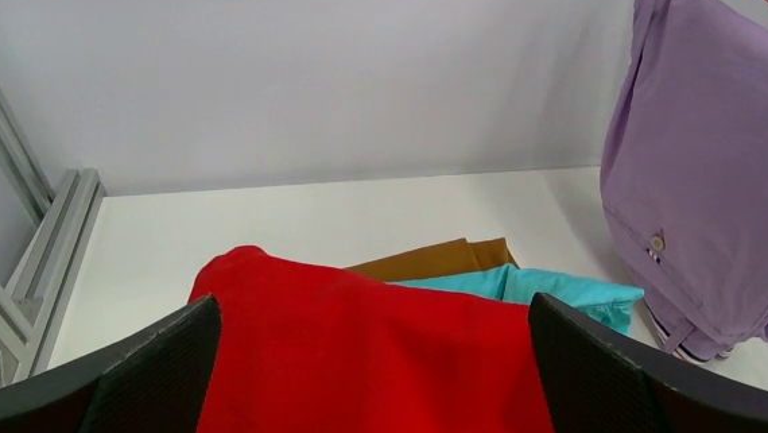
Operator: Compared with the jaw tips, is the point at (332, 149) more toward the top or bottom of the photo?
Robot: top
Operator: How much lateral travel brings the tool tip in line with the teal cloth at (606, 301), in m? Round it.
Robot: 0.12 meters right
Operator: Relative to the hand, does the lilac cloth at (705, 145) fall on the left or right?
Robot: right
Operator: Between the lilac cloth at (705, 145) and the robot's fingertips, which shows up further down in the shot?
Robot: the robot's fingertips
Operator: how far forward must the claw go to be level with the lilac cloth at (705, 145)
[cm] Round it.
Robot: approx. 25 centimeters
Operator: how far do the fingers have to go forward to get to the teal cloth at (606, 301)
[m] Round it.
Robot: approx. 0.07 meters
